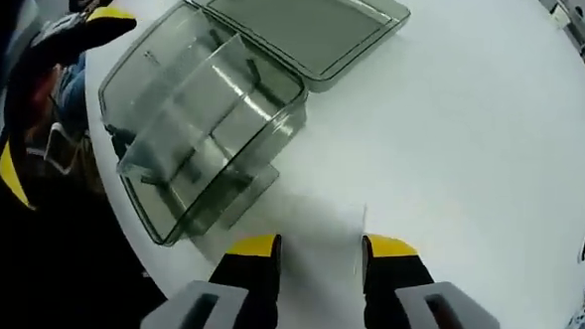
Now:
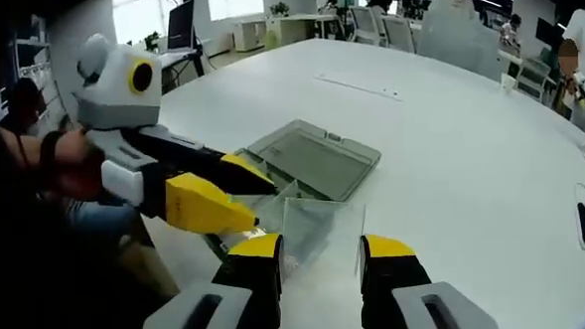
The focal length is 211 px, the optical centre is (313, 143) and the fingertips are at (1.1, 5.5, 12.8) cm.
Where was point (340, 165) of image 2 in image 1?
[339, 19]
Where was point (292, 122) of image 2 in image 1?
out of view
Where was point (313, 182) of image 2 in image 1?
[283, 44]
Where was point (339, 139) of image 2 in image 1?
out of view
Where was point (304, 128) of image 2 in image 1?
out of view
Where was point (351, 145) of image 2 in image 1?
out of view
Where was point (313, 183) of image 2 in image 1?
[283, 46]
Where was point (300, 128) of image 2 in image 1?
out of view
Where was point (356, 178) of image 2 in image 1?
[359, 43]
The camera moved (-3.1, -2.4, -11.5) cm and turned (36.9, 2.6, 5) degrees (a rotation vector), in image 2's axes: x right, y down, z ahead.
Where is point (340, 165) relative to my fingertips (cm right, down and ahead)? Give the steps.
Same point in image 1: (339, 19)
Lens distortion: significant, but it mostly cancels in the depth
With the camera's turn undone = (339, 19) rotated by (-36.9, -2.6, -5) degrees = (322, 166)
Disparity in x = 322 - 340 = -18 px
Pixels from centre = 322 - 313 = 9 px
Depth = (focal length × move right - pixels from centre × move ahead) / disparity = (211 × (-3.1) - 9 × (-11.5)) / (-18) = (-654.1 - (-103.5)) / (-18) = -550.6 / (-18) = 30.6 cm
Right of the camera ≈ 3.8 cm
Down from the camera ≈ 3.3 cm
From the fingertips = (right, down, depth) - fingertips = (3.8, 3.3, 30.6) - (1.1, 5.5, 12.8) = (2.7, -2.2, 17.8) cm
Between the fingers? no
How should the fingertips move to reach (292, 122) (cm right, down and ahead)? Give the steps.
Same point in image 1: out of view, so can't triangulate
Depth by eye ≈ 36.7 cm
Right of the camera ≈ -3.8 cm
Down from the camera ≈ -3.6 cm
From the fingertips = (right, down, depth) - fingertips = (-3.8, -3.6, 36.7) - (1.1, 5.5, 12.8) = (-4.9, -9.1, 23.9) cm
Between the fingers? no
